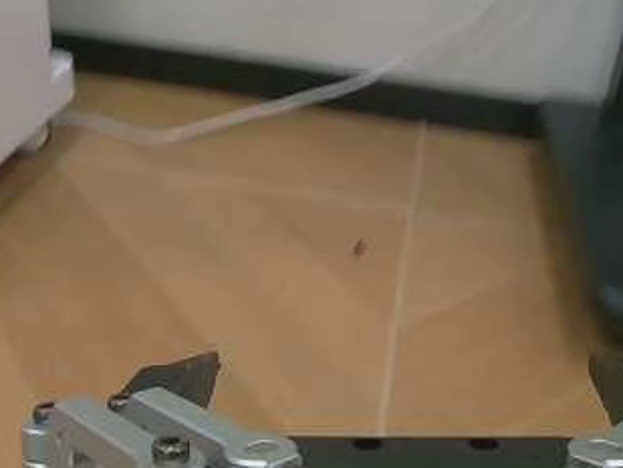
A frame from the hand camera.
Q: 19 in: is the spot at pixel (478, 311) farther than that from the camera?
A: yes
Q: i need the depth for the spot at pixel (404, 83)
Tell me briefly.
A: The spot at pixel (404, 83) sits 96.9 cm from the camera.
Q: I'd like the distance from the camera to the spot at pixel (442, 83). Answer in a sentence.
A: The spot at pixel (442, 83) is at a depth of 96.6 cm.
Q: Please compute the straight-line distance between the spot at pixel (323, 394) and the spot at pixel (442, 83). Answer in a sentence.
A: The spot at pixel (442, 83) lies at a distance from the spot at pixel (323, 394) of about 51.4 cm.
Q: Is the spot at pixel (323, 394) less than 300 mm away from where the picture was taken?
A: no
